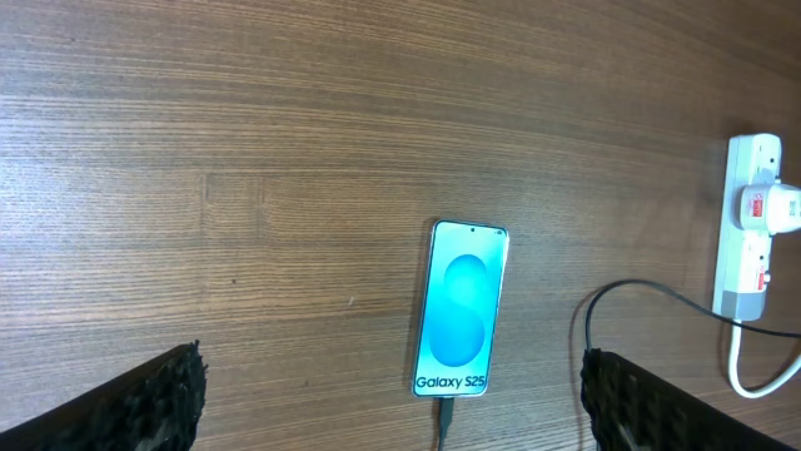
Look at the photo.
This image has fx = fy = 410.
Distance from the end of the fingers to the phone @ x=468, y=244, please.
Something like 0.247 metres.
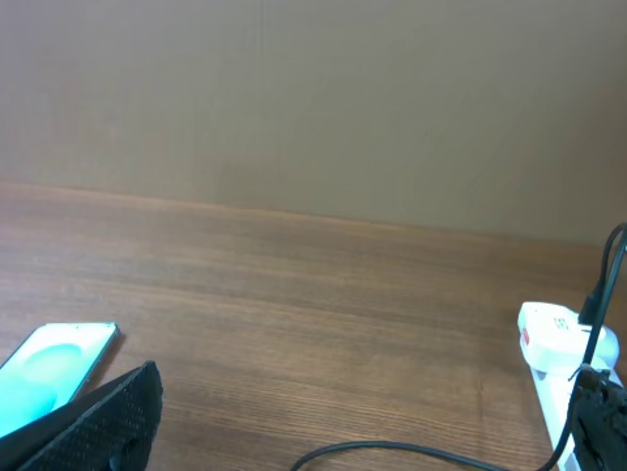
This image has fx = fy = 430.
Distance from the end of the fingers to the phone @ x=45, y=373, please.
Something like 0.342 metres.
